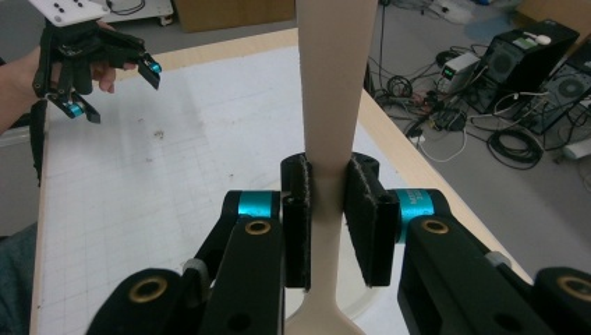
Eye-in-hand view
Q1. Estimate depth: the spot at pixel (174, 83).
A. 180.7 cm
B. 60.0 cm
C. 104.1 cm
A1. B

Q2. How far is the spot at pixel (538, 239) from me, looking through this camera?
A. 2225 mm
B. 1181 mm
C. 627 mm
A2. B

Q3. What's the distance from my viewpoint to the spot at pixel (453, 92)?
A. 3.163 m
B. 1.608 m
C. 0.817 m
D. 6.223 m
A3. B

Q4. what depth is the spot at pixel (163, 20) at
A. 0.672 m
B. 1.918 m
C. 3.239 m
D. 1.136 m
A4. B

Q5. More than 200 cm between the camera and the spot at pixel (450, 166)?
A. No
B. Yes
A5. A

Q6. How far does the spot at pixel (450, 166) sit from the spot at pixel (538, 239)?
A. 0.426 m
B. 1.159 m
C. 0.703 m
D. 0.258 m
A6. A

